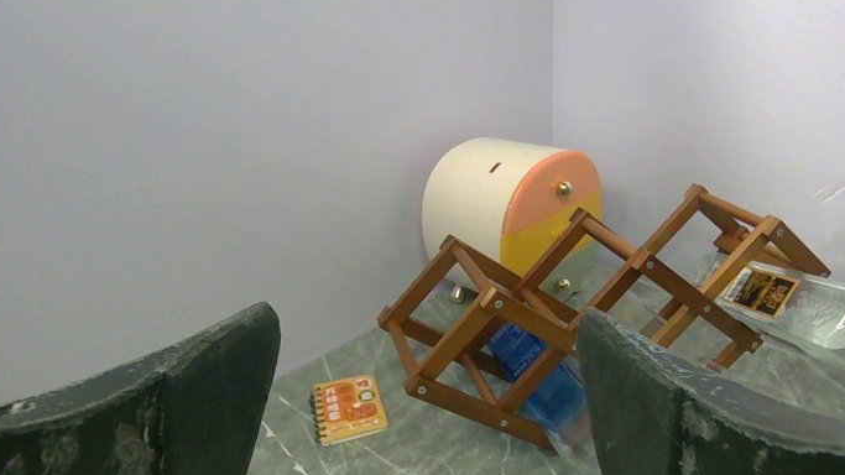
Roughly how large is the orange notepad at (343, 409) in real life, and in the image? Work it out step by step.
Physical span ~ 8.3 cm
Opposite edges: (314, 417), (380, 401)
Span in the image = sqrt((380 - 314)**2 + (417 - 401)**2) = 68 px
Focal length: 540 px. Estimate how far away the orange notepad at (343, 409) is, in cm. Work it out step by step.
Depth = focal length * physical span / span in the image = 540 * 8.3 / 68 = 65.9 cm
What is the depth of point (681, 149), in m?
0.81
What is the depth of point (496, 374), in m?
0.64
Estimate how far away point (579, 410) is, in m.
0.55
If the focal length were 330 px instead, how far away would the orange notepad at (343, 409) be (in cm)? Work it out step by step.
Depth = focal length * physical span / span in the image = 330 * 8.3 / 68 = 40.3 cm
